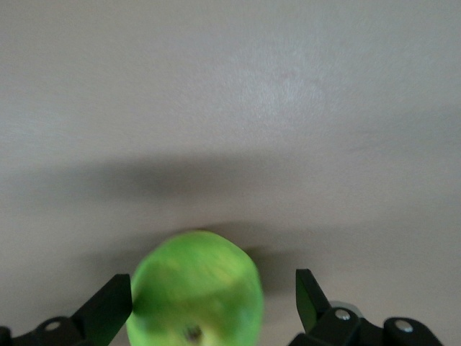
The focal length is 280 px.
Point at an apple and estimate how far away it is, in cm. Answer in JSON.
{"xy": [197, 291], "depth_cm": 13.6}
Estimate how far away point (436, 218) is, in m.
0.177
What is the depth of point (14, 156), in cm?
16.9
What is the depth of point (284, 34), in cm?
15.8
